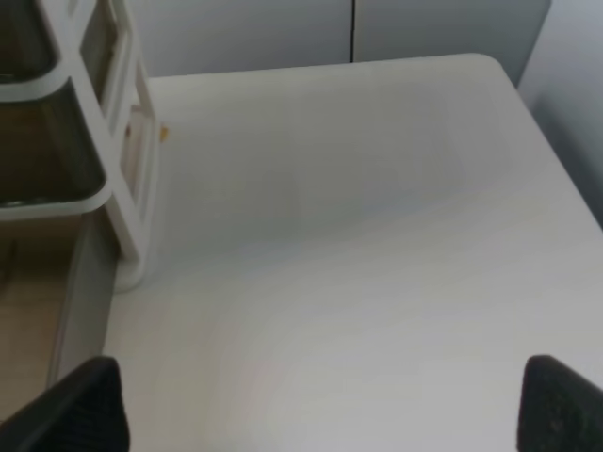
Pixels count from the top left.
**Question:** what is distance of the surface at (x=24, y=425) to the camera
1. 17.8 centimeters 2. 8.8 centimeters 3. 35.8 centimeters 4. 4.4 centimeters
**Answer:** 2

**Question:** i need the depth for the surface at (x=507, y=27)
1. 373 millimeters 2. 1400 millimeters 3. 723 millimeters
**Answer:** 3

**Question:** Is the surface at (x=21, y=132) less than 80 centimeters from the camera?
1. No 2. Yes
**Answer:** 2

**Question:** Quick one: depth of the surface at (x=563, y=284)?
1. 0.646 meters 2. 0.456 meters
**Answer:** 2

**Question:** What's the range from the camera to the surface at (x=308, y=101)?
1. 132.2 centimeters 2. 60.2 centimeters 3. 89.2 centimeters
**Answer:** 2

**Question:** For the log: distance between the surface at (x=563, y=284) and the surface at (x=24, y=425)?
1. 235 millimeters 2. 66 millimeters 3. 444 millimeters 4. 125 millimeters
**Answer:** 3

